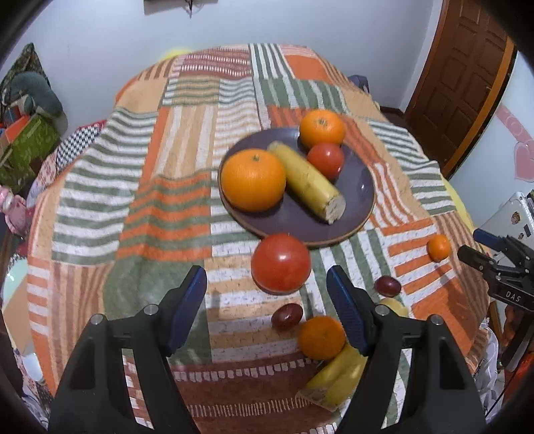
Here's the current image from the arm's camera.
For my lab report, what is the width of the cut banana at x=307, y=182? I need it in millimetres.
36
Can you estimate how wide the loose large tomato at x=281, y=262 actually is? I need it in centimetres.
4.8
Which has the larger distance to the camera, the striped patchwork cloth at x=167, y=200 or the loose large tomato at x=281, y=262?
striped patchwork cloth
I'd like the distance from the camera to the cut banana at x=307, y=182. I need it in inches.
8.1
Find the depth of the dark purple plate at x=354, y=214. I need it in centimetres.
21.7
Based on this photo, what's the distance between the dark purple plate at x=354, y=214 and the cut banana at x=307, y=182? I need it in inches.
2.6
